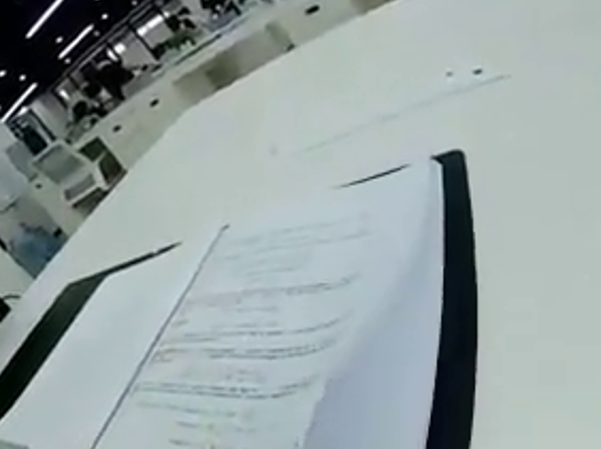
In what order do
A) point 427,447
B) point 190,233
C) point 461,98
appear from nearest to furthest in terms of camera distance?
point 427,447
point 461,98
point 190,233

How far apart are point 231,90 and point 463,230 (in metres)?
0.867

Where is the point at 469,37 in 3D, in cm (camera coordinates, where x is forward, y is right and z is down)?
(46.1, 20.4, -21.2)

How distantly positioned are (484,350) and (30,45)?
608.8 centimetres

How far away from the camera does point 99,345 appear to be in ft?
1.078

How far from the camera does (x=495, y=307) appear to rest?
0.182 metres

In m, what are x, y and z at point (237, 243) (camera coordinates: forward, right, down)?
(0.335, -0.047, 0.014)

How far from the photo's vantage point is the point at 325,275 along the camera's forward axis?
0.248 meters

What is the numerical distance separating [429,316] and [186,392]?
131 mm

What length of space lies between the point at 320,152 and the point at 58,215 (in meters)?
3.491

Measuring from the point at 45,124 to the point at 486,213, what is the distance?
5.579 m

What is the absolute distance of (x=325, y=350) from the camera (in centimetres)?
20.2

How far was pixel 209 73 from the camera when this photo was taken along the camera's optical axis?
2886mm

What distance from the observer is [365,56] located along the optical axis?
60.9 centimetres

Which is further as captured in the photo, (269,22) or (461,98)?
(269,22)

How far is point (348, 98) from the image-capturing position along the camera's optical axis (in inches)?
19.68

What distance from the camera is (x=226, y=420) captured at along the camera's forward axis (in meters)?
0.191

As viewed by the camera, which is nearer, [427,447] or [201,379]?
[427,447]

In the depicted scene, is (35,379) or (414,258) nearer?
(414,258)

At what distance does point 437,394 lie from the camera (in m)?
0.161

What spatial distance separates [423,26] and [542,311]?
0.534m

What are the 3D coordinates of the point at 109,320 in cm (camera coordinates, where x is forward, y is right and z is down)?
(35.9, -16.4, 8.3)

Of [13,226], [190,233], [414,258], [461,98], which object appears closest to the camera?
[414,258]
